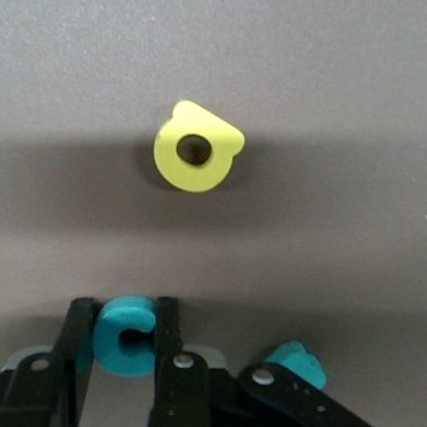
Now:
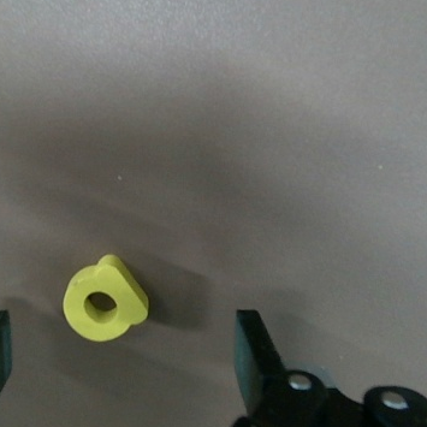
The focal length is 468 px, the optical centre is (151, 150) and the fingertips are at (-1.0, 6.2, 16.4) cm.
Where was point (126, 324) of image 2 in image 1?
[229, 157]
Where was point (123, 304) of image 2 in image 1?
[215, 137]
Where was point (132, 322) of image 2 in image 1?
[234, 154]
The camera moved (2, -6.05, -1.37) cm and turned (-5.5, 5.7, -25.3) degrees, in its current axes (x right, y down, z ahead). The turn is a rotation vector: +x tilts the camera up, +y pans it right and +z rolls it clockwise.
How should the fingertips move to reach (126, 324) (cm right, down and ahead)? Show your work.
In image 1: (229, 157)
Lens distortion: small
Without the rotation = (229, 157) rotated by (5.5, -5.7, 25.3) degrees = (183, 136)
Shift in y = 136 - 324 = -188 px
Pixels from centre = 136 - 150 = -14 px
Depth = (focal length · move down - pixels from centre · move ahead) / shift = (468 · (-6.05) - (-14) · (-1.37)) / (-188) = (-2831.4 - 19.18) / (-188) = -2850.58 / (-188) = 15.2 cm
Right of the camera = (x - centre x) · depth / focal length = (126 - 151) · 15.2 / 468 = -0.8 cm
Down from the camera = (y - centre y) · depth / focal length = (324 - 150) · 15.2 / 468 = 5.7 cm
From the fingertips = (right, down, depth) - fingertips = (-0.8, 5.7, 15.2) - (-1.0, 6.2, 16.4) = (0.2, -0.5, -1.2) cm
Is that point where the fingertips would close? yes
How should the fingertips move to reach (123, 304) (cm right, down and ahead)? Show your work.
In image 1: (215, 137)
Lens distortion: small
Without the rotation = (215, 137) rotated by (5.5, -5.7, 25.3) degrees = (179, 112)
Shift in y = 112 - 304 = -192 px
Pixels from centre = 112 - 150 = -38 px
Depth = (focal length · move down - pixels from centre · move ahead) / shift = (468 · (-6.05) - (-38) · (-1.37)) / (-192) = (-2831.4 - 52.06) / (-192) = -2883.46 / (-192) = 15.0 cm
Right of the camera = (x - centre x) · depth / focal length = (123 - 151) · 15.0 / 468 = -0.9 cm
Down from the camera = (y - centre y) · depth / focal length = (304 - 150) · 15.0 / 468 = 4.9 cm
From the fingertips = (right, down, depth) - fingertips = (-0.9, 4.9, 15.0) - (-1.0, 6.2, 16.4) = (0.1, -1.3, -1.4) cm
Is that point where the fingertips would close? maybe
